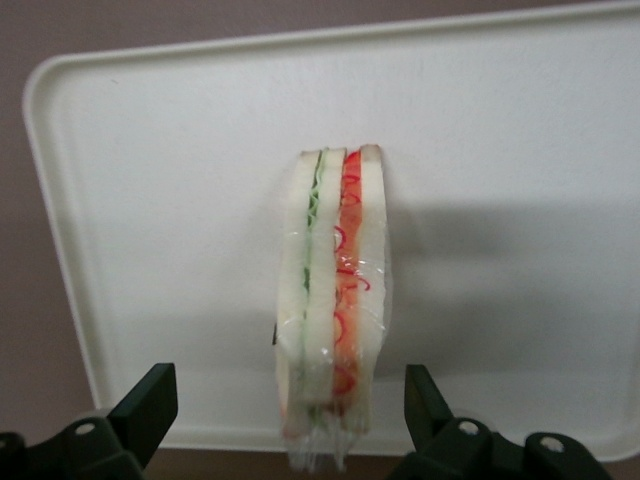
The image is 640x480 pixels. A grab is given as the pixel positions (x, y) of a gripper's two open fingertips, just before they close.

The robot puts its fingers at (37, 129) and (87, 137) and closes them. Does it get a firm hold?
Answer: No

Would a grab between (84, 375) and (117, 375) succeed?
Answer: No

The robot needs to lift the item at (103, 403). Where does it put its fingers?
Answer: [[54, 265], [92, 266]]

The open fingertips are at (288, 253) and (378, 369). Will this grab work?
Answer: No

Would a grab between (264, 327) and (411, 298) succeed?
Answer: Yes

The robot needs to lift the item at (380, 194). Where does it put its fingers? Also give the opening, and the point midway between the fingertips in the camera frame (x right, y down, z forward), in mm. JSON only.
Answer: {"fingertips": [[259, 293], [411, 287]], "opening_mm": 66, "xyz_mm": [5, 20, 167]}

